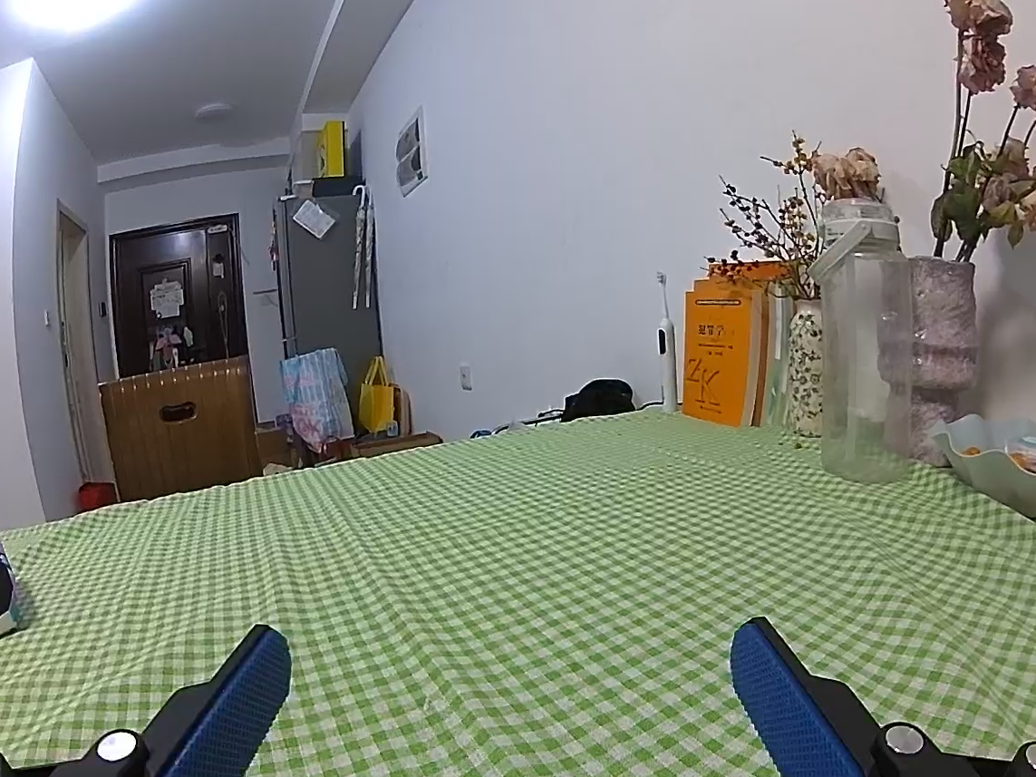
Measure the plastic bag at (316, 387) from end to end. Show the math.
Physical span ≈ 45.6 cm
Edge pixels: (307, 353), (331, 443)
Apparent span = √((331 − 307)² + (443 − 353)²) = 93 px
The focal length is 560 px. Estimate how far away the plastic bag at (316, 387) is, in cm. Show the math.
Distance = focal length × physical span ÷ apparent span = 560 × 45.6 ÷ 93 = 274.6 cm
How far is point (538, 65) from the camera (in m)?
1.226
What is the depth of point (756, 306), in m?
0.738
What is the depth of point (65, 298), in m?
2.763
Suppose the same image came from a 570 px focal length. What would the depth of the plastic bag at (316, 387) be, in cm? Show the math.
Distance = focal length × physical span ÷ apparent span = 570 × 45.6 ÷ 93 = 279.5 cm
